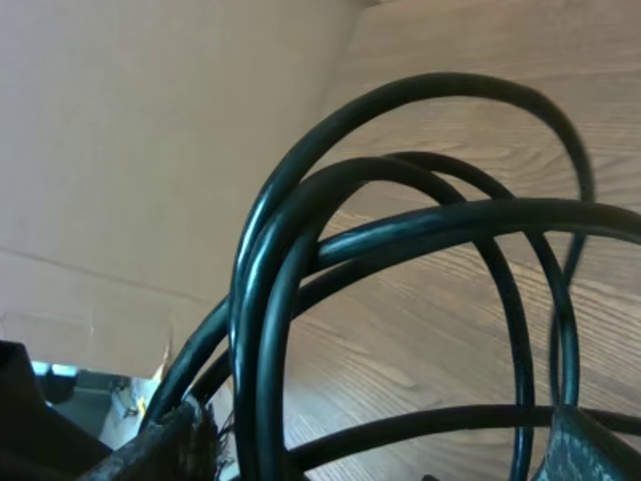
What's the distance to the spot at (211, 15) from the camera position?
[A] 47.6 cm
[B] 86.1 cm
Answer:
[B]
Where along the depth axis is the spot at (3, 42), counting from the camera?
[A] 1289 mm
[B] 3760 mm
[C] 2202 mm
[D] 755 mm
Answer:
[D]
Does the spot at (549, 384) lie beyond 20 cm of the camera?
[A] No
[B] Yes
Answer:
[B]
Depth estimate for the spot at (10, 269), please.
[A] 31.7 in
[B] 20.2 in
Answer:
[A]
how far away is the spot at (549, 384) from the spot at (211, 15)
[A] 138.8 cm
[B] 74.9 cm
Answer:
[B]
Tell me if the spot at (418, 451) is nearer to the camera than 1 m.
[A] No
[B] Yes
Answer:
[B]
